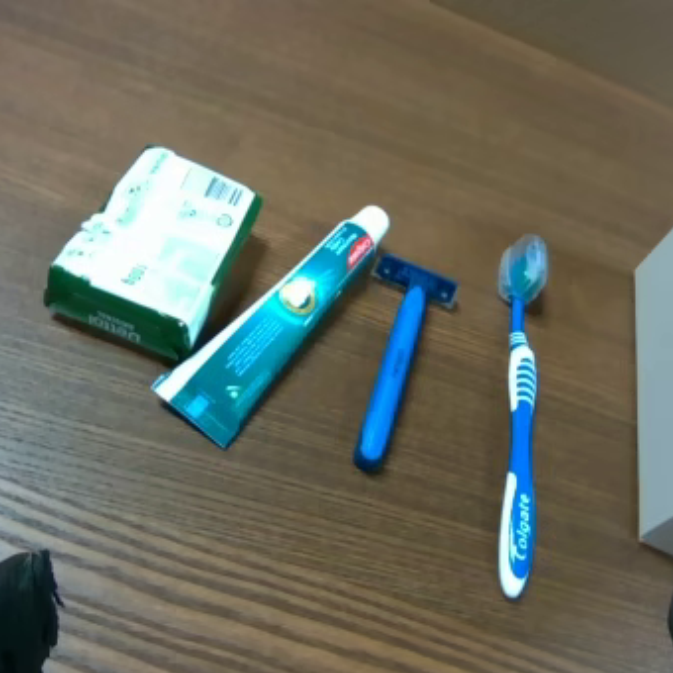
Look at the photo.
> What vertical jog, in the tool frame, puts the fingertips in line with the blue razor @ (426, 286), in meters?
0.033 down
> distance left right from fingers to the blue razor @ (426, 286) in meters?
0.028 to the right
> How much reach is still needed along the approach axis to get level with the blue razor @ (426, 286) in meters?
0.224
